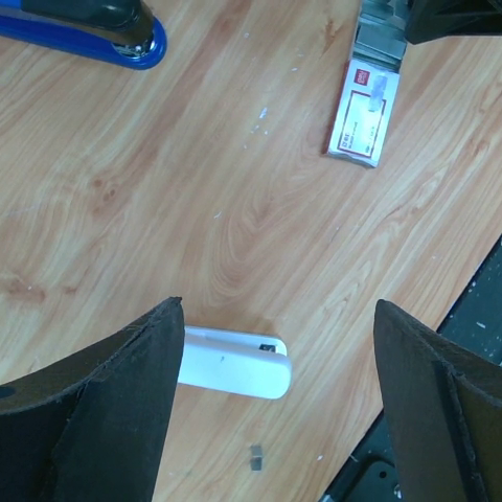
Query: Advance the TCP 10 cm along its approach direction: would it remain short of the blue stapler @ (109, 30)? Write 1 for yes and 0 for no.
Result: 1
Query: What lateral offset separates the blue stapler @ (109, 30) from the gripper's fingertips in centimetres?
Result: The lateral offset of the blue stapler @ (109, 30) from the gripper fingertips is 9.5 cm to the left.
